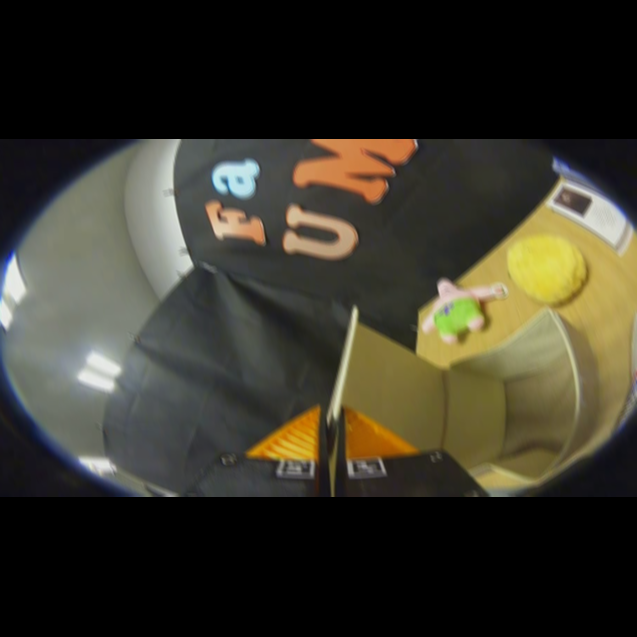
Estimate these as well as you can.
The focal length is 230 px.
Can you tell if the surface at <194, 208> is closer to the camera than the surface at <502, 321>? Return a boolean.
false
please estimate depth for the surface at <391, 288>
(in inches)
34.8 inches
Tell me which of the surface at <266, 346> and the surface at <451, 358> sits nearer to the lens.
the surface at <451, 358>
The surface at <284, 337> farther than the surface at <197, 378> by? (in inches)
8.0 inches
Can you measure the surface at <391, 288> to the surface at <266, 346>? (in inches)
23.1 inches
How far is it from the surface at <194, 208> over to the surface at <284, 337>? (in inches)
30.6 inches
